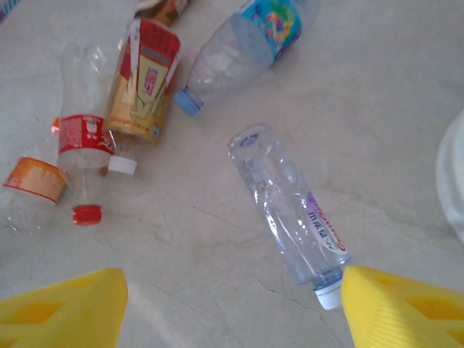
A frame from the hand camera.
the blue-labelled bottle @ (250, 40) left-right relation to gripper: right
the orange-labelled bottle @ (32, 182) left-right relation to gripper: left
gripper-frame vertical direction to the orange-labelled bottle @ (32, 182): down
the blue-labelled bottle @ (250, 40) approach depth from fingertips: 10.7 in
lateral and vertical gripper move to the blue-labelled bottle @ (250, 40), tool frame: right 0.8 in, up 2.7 in
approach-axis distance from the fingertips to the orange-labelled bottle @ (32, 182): 9.1 in
